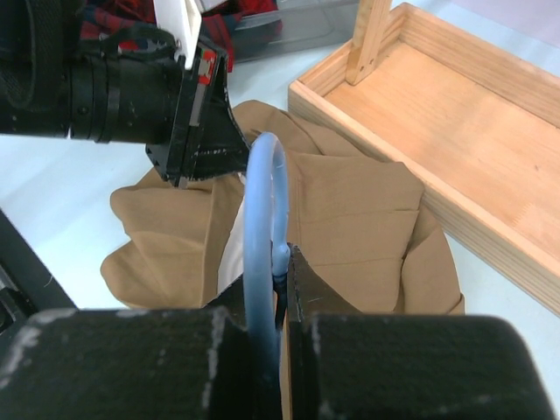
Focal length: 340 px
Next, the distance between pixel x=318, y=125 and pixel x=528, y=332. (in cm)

approximately 29.9 cm

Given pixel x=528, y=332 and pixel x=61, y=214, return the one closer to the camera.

pixel x=528, y=332

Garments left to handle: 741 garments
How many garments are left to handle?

741 garments

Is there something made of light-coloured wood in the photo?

Yes, on the right side.

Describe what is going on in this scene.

A dark gripper at the bottom of the view holds a curved blue piece over a crumpled brown cloth on a pale surface, while another black gripper reaches in from the left. A light wooden frame or tray sits on the right. Some red plaid fabric and a clear plastic container are at the top.

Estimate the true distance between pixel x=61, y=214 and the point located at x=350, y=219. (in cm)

approximately 34.0 cm

